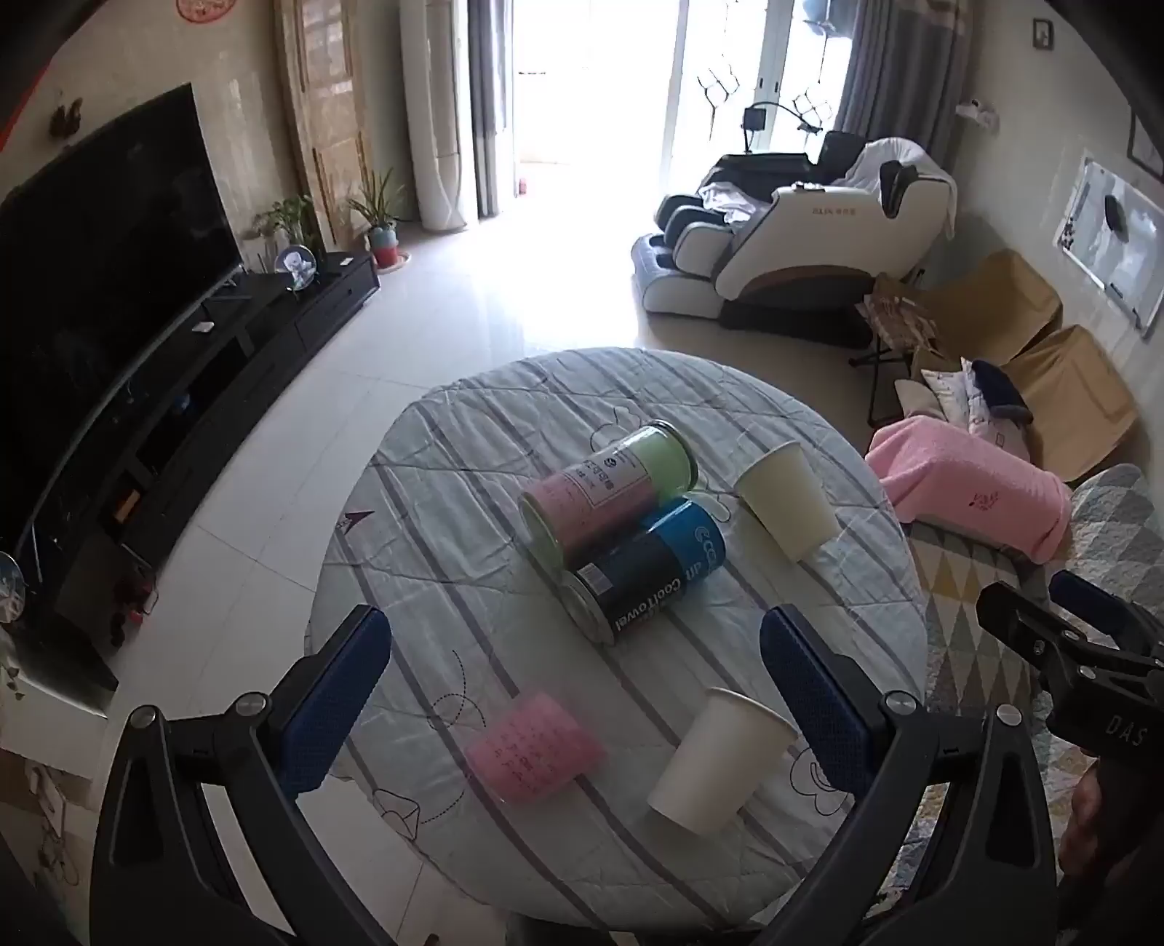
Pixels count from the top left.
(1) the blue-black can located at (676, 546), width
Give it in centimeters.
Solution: Approximately 5.4 centimeters.
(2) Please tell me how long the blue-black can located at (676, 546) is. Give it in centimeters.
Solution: Approximately 12.4 centimeters.
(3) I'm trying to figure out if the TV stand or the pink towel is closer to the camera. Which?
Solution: The pink towel.
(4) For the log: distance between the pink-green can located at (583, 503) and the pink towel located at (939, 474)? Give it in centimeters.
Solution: Approximately 77.0 centimeters.
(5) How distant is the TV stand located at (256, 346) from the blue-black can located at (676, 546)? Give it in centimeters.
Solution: Approximately 162.6 centimeters.
